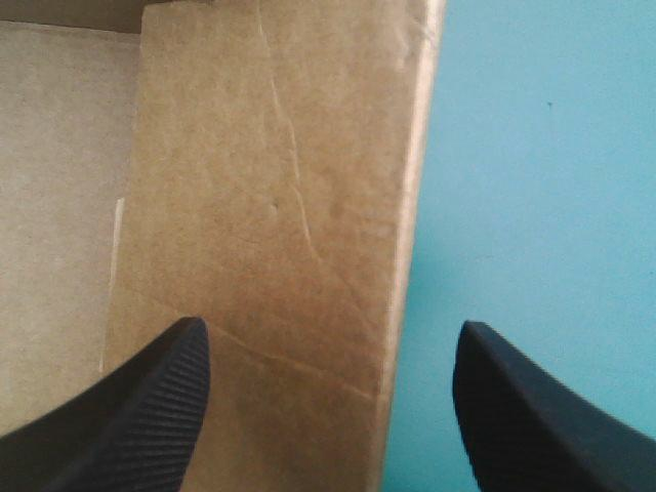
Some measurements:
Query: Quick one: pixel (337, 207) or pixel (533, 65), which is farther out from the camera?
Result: pixel (533, 65)
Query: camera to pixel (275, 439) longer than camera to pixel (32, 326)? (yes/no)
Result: No.
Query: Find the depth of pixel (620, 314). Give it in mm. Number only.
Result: 205
